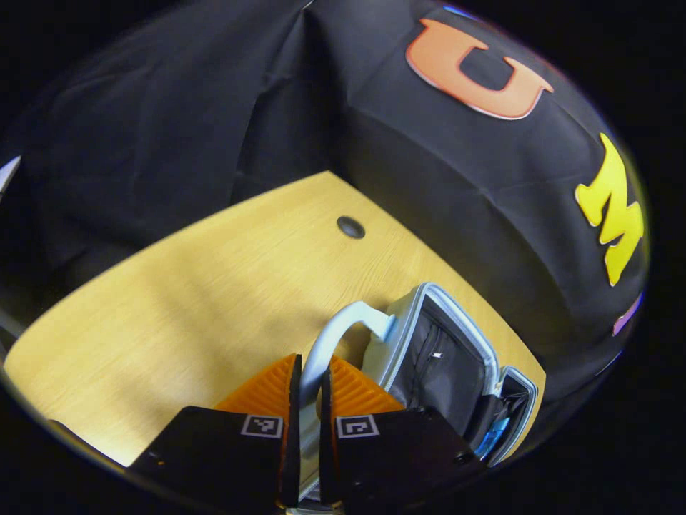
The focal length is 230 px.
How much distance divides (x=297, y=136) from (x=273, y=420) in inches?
19.42

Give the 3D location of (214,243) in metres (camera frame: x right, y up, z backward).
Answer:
(-0.131, 0.017, -0.205)

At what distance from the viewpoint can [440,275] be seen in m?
0.42

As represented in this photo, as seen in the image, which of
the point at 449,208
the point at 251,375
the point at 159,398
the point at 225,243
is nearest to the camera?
the point at 159,398

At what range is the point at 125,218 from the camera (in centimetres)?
33.8

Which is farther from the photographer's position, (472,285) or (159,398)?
(472,285)

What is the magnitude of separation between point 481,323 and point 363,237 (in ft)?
1.10

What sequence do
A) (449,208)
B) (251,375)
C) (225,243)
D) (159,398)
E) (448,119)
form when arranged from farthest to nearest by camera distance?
(449,208) > (448,119) > (225,243) > (251,375) > (159,398)

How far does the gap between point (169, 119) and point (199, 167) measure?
0.520 feet

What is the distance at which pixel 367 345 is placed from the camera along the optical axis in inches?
9.01

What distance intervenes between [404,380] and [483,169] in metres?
0.38

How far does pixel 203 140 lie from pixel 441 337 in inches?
22.70

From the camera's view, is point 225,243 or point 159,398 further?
point 225,243

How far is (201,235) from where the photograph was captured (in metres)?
0.20

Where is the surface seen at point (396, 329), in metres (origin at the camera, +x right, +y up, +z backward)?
(0.049, -0.071, -0.187)

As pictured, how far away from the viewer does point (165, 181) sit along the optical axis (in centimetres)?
35.5

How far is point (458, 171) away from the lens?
0.34m

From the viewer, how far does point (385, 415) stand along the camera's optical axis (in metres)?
0.07

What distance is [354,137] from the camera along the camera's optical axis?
37.4 cm

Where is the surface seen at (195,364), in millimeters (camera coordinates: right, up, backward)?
(-110, -94, -128)

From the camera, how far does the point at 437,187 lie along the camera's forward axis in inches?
14.68

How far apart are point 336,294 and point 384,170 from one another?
0.941ft

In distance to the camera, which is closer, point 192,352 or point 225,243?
point 192,352
